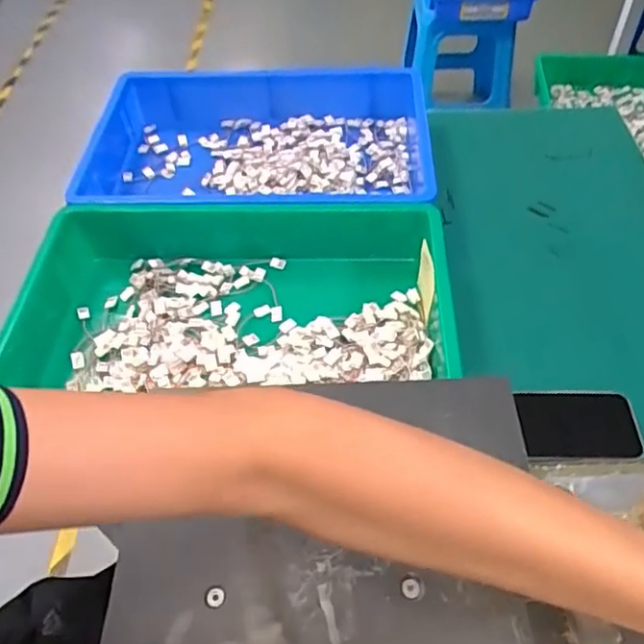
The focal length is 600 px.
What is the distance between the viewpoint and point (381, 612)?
0.389 m

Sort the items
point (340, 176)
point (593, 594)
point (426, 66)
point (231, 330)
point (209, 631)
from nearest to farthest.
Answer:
point (593, 594) < point (209, 631) < point (231, 330) < point (340, 176) < point (426, 66)

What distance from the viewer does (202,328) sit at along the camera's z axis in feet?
2.142

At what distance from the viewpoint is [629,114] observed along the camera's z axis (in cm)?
135.4

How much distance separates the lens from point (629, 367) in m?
0.865

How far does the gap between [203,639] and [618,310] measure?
69.8 centimetres

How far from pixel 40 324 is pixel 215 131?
39.4 centimetres

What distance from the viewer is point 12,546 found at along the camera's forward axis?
695 millimetres

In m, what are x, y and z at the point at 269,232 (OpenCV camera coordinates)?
(-0.061, -0.104, 0.694)

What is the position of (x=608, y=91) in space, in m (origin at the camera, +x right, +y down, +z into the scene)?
(0.683, -0.548, 1.424)

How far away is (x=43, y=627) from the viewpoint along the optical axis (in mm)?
545

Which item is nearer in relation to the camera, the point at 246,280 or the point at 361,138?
the point at 246,280

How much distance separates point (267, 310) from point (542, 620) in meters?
0.411

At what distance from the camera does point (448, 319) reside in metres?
0.705

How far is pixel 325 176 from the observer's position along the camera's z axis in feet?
2.603

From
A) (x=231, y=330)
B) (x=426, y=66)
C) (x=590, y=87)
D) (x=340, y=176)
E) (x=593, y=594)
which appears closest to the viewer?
(x=593, y=594)

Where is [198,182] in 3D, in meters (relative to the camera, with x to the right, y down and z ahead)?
(-0.167, -0.189, 0.810)

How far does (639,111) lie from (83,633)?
146.4 centimetres

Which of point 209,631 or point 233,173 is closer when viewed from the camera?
point 209,631

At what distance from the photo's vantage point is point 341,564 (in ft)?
1.337

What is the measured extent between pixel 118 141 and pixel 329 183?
0.328 metres

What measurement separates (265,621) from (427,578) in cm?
11.0

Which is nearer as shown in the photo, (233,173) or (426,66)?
(233,173)
